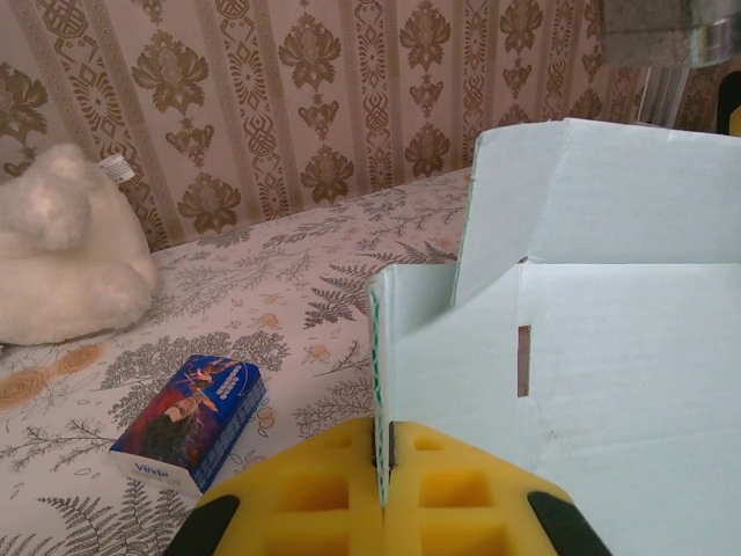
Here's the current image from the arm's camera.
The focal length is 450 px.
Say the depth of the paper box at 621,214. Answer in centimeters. The range from the camera to the paper box at 621,214 is 11.8 centimeters.
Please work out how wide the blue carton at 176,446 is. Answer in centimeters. Width-wise, the blue carton at 176,446 comes in at 5.3 centimeters.
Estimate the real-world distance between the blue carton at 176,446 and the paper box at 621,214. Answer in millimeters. A straight line from the blue carton at 176,446 to the paper box at 621,214 would be 227 millimeters long.
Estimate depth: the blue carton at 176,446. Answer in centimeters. The depth of the blue carton at 176,446 is 23.1 centimeters.
